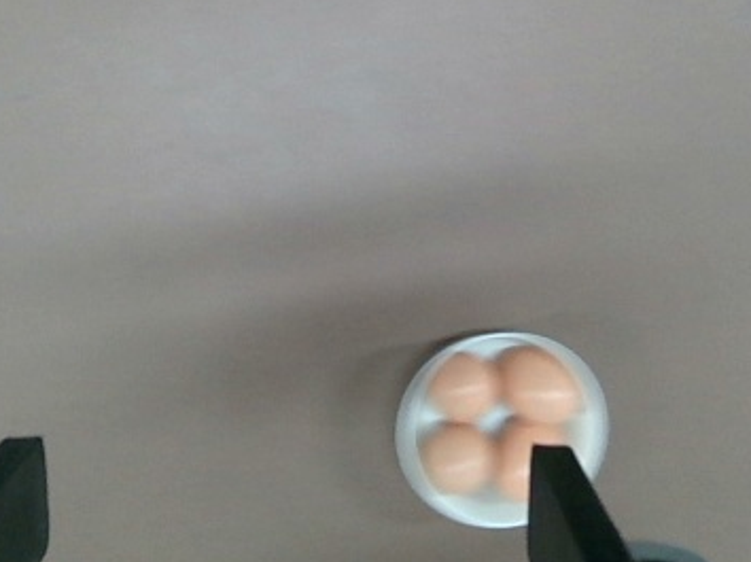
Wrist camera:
Question: To drag the white bowl seen at column 493, row 510 toward the middle of the image, which side of it do you hold, left or right?
Answer: left

Question: Which side edge, left or right, could the white bowl seen at column 493, row 510 reach only after the longer sideways trip?
Answer: left

